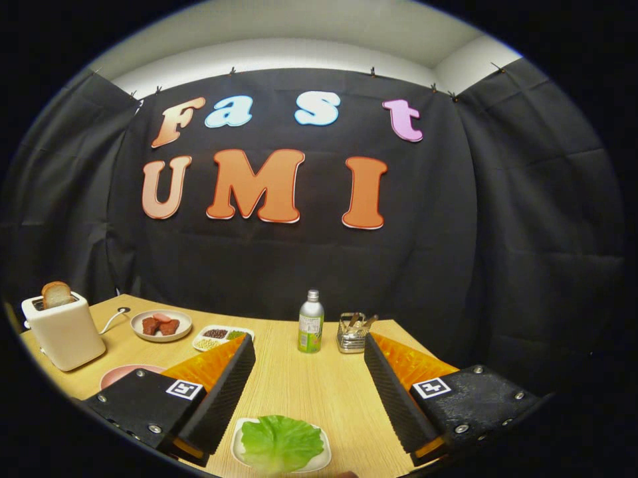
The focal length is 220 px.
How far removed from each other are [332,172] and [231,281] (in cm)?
65.1

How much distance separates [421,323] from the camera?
32.14 inches

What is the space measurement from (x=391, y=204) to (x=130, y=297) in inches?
48.83

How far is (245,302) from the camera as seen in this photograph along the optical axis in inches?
32.80

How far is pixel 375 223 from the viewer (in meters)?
0.841

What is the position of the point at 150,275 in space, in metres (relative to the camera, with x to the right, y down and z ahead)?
(-0.848, 0.204, 0.846)

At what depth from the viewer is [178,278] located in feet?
2.738

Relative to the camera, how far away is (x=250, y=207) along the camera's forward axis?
0.822 metres

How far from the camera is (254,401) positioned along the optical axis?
278 mm

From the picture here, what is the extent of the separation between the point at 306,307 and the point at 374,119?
93.7 centimetres

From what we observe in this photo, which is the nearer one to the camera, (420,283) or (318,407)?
(318,407)

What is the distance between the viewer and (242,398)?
28.1 cm

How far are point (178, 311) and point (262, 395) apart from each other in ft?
1.844

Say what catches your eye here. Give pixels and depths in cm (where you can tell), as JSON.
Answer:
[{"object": "cream toaster", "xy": [65, 330]}, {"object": "green-labelled bottle", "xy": [311, 322], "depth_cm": 49.7}, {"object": "small white tray", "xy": [322, 461]}, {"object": "browned bread slice", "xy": [56, 294]}, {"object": "pink plate", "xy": [121, 372]}, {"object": "wooden table", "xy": [306, 385], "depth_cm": 35.4}]

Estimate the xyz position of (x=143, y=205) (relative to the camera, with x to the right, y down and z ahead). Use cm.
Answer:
(-86.6, -20.4, 81.8)

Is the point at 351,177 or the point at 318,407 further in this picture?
the point at 351,177

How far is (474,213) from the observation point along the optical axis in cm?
80.2

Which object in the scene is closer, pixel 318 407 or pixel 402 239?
pixel 318 407
